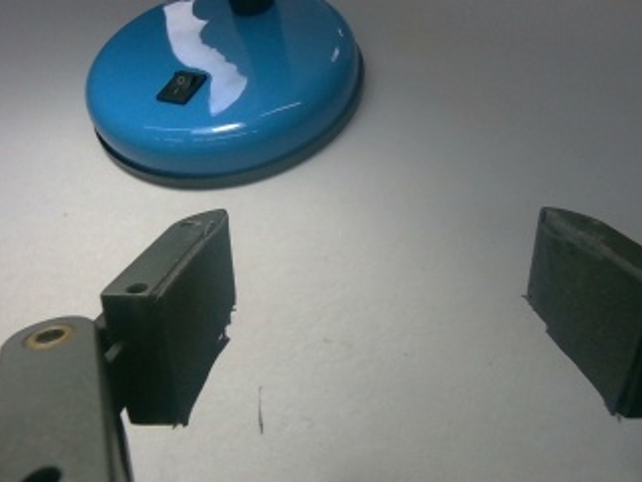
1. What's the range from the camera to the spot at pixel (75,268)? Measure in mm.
185
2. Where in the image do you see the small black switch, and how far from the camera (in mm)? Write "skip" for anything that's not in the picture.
(181,87), 203 millimeters
